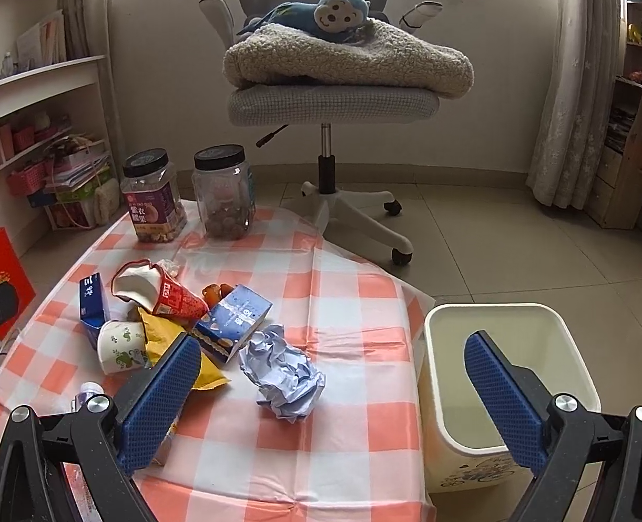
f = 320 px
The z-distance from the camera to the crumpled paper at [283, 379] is 288mm.
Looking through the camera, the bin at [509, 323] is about 429mm away.
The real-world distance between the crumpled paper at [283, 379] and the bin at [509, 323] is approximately 351mm.
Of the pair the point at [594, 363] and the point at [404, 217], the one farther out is the point at [404, 217].
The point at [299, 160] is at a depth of 1429mm.
